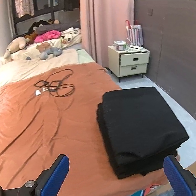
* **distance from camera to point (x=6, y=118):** 63.1 centimeters
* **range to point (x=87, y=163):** 40.6 centimeters
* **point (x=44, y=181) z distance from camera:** 7.6 centimeters
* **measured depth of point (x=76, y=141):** 48.6 centimeters
